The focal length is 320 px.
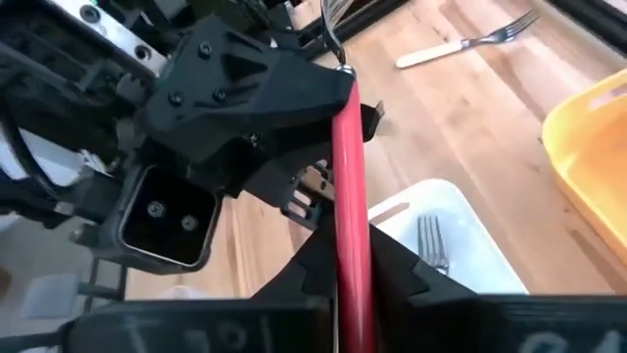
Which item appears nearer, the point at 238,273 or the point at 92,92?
the point at 92,92

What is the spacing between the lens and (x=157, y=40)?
131mm

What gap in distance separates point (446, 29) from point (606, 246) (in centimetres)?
32.3

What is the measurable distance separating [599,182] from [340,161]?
305mm

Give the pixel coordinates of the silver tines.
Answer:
[330, 23]

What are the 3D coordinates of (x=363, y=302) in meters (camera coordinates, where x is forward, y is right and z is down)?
(0.074, 0.010, 0.029)

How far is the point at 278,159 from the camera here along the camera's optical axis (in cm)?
15.5

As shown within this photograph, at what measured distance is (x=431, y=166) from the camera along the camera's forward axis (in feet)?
1.195

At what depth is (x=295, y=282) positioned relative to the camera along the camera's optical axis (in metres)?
0.063

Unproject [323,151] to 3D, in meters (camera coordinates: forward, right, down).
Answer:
(0.142, 0.002, -0.012)

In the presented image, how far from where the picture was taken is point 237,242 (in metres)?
0.450

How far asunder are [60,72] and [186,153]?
4.8cm

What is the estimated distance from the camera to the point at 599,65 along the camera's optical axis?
324 mm

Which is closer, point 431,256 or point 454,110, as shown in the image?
point 431,256

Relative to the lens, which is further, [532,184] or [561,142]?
[532,184]

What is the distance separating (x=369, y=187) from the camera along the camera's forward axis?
390 mm

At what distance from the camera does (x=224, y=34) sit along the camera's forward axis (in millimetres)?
133

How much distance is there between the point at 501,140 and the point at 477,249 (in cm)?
12.7
